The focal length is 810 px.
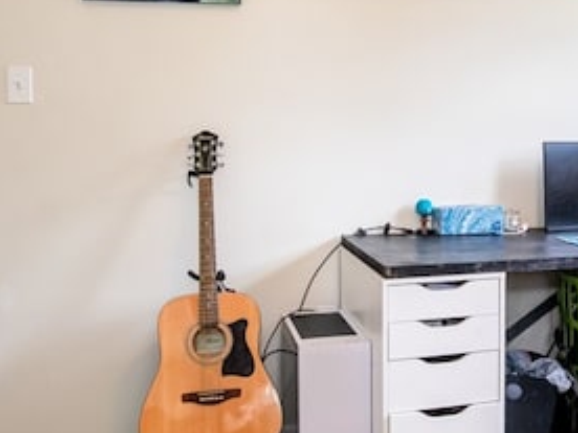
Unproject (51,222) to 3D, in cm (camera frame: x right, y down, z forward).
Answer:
(-73, 1, 273)

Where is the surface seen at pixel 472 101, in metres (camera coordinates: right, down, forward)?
(0.67, -0.42, 2.86)

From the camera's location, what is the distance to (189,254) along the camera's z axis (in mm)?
2787

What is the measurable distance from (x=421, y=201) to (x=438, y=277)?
1.82 ft

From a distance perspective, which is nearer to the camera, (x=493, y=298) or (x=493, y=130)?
(x=493, y=298)

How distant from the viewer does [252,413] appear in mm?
2475

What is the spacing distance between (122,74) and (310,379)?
114cm

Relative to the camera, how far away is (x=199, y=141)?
8.65ft

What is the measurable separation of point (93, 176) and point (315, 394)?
99cm

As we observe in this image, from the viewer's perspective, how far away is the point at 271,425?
2.49m

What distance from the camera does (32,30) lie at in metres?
2.65

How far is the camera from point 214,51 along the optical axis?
2717 millimetres

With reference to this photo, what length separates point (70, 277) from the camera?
276 cm

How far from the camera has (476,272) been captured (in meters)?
2.29

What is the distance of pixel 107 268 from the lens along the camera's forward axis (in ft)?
9.07

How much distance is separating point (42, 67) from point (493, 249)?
4.97 feet

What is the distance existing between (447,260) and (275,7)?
1.06m

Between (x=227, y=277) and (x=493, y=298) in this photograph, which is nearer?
(x=493, y=298)

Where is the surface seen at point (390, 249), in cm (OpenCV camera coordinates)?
(32, 10, 251)

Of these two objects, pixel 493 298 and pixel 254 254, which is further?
pixel 254 254

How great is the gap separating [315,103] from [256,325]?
30.0 inches
